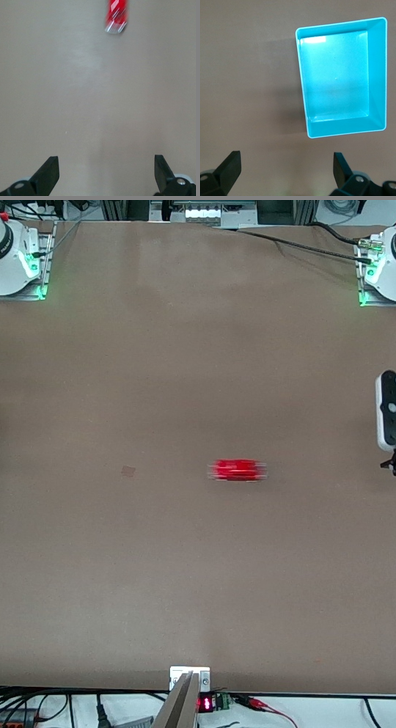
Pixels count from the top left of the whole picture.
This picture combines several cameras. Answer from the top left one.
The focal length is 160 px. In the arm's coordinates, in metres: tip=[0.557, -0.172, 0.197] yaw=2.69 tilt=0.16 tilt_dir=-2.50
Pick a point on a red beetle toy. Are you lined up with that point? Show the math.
Red beetle toy: pixel (117, 14)
Where the gripper would land: (106, 129)
Offset right in the picture ≈ 0.028 m
Offset up in the picture ≈ 0.267 m
Picture right, in the arm's axes = (cos(yaw), sin(yaw)) = (cos(2.69), sin(2.69)) = (-0.900, 0.436)
Picture up, in the arm's axes = (-sin(yaw), cos(yaw)) = (-0.436, -0.900)
Move = offset right · picture right + offset up · picture up = 0.028 · (-0.900, 0.436) + 0.267 · (-0.436, -0.900) = (-0.142, -0.228) m
Goal = tip + move = (0.557, -0.172) + (-0.142, -0.228) = (0.415, -0.400) m
Distance to move = √((-0.142)² + (-0.228)²) = 0.269 m
Lined up (within 0.02 m)? 0.269 ≥ 0.02, so no
